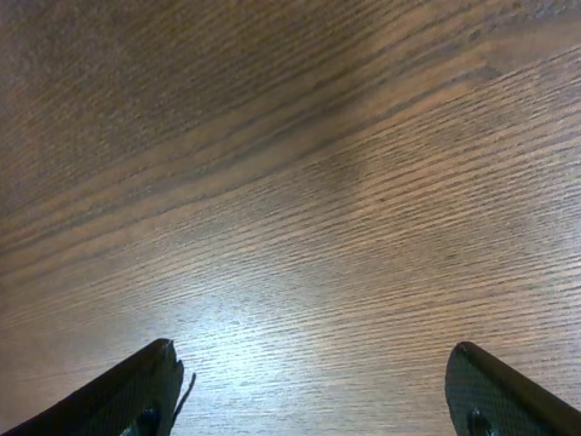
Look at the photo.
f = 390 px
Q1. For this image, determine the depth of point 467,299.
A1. About 14.4 cm.

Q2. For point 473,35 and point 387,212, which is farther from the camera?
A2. Point 387,212.

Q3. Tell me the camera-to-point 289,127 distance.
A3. About 14.5 cm.

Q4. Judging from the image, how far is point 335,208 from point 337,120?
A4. About 3.4 cm.

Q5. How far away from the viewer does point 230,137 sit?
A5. About 15.6 cm.

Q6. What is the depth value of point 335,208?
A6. About 15.0 cm.

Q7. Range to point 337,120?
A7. About 13.7 cm.

